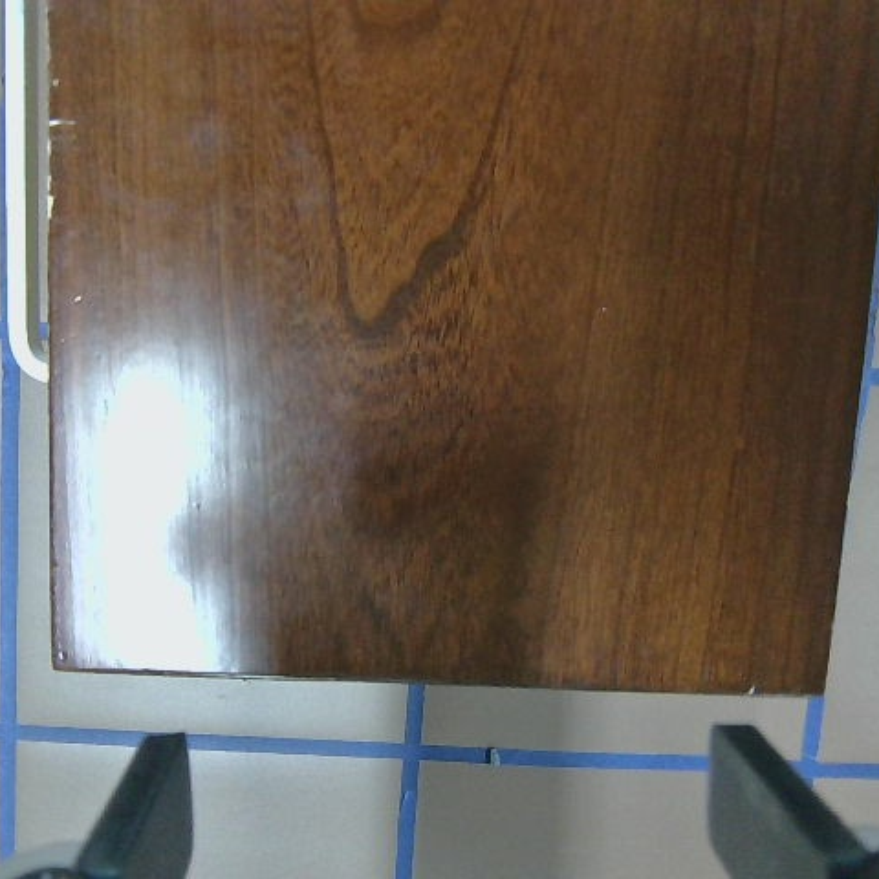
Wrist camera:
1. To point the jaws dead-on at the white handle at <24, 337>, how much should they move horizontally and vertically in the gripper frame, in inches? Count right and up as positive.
(-5.8, 3.1)
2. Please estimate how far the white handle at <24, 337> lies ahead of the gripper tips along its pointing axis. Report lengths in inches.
6.7
